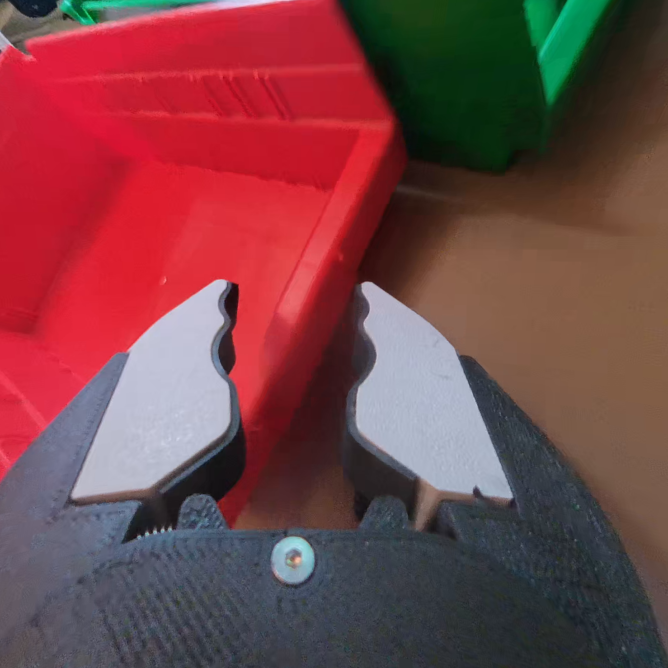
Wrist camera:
1. Camera distance of the surface at (410, 319), in centimeters? Number only.
10.9
2. Report the depth value at the brown table at (566, 300). Measure in centimeters. Number only.
16.3
3. depth of the green bin at (449, 65)
Measure in centimeters. Number only.
13.0
4. Which is closer: the red bin at (2, 182), the surface at (341, 253)?
surface at (341, 253)
5. For this image, determine the depth of the surface at (358, 362). Measure in centimeters. Number only.
10.8
6. Which object lies further away from the lens, the surface at (665, 251) or the surface at (139, 386)?
surface at (665, 251)
